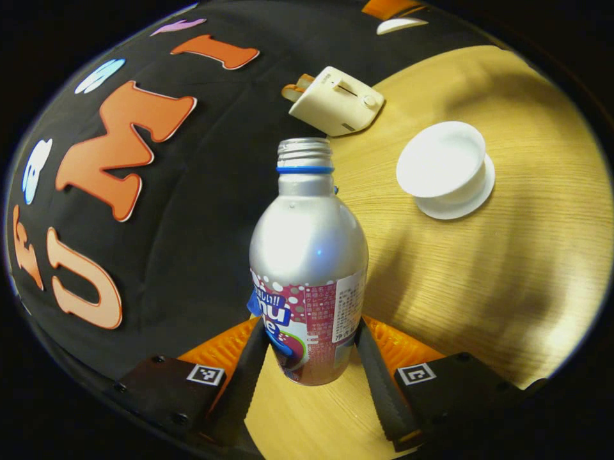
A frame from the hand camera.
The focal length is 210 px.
Relative to the camera, point x=248, y=220 sits at a depth of 43 centimeters.
From the camera's viewpoint, the farther of point x=258, y=149 and point x=372, y=239 is point x=258, y=149.
The range from the camera to point x=144, y=185 is 30 centimeters.
Compared with point x=409, y=108, point x=233, y=119 is farther from the lens by 13 centimeters.
